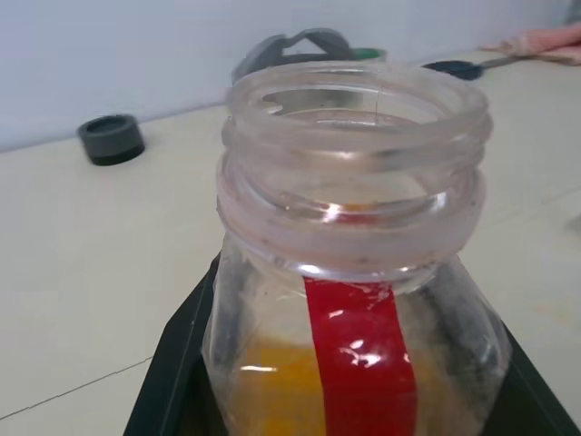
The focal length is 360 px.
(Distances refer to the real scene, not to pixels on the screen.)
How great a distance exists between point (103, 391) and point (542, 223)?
0.32m

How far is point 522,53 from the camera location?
68.9cm

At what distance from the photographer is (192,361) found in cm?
6.2

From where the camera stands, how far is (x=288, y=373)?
74 mm

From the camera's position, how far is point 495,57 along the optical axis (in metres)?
0.71

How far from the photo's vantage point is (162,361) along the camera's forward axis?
0.06 meters

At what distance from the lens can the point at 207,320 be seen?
0.07 metres

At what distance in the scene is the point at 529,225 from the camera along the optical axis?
0.27m

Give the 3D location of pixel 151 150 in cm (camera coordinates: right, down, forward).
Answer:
(-17.9, -8.6, 44.6)

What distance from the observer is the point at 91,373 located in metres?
0.20

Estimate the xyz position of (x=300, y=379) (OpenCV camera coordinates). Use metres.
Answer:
(0.002, 0.034, 0.074)

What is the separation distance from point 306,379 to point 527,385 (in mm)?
41
